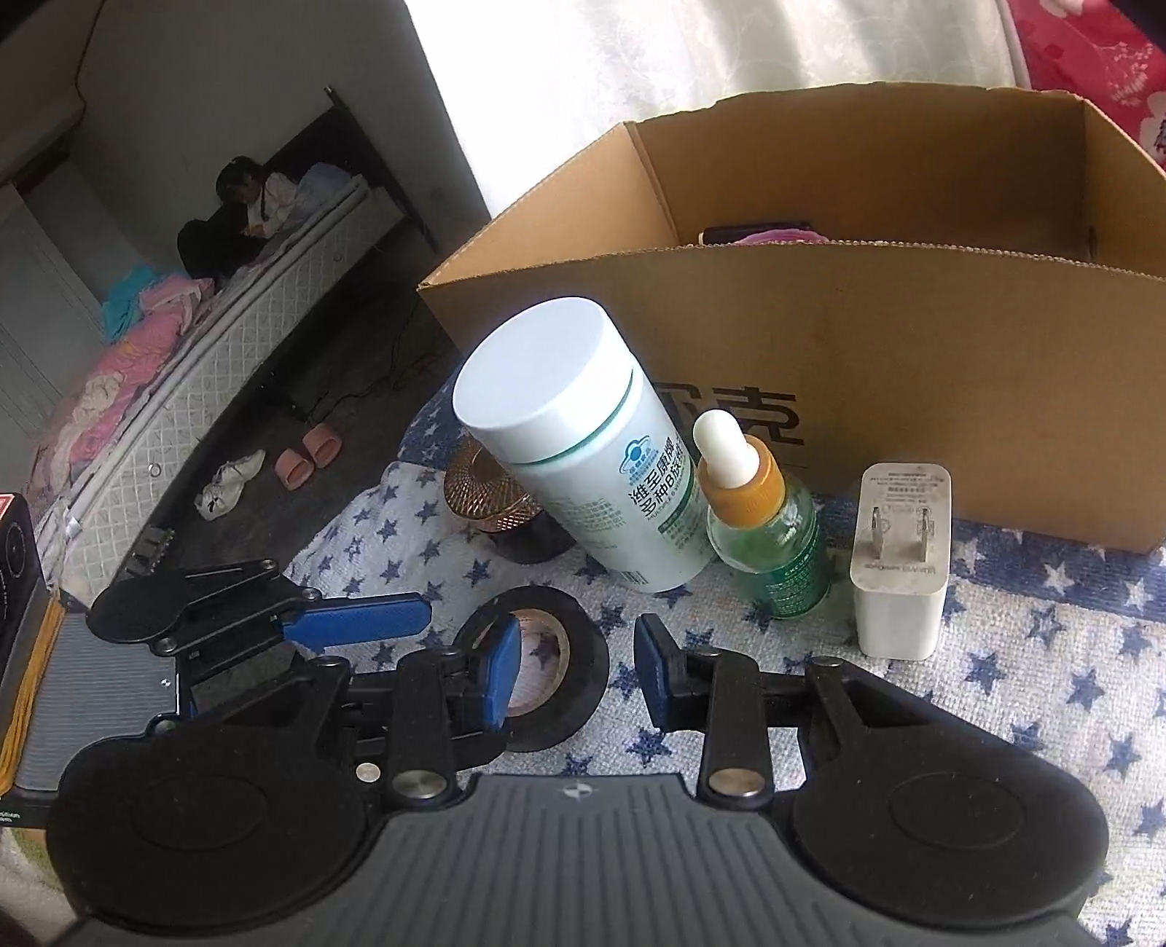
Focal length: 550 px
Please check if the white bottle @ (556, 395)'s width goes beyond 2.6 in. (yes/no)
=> No.
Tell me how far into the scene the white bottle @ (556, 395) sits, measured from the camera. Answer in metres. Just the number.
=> 0.130
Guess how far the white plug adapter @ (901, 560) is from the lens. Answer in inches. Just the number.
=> 4.7
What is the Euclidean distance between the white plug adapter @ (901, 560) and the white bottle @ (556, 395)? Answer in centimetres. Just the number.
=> 9.6
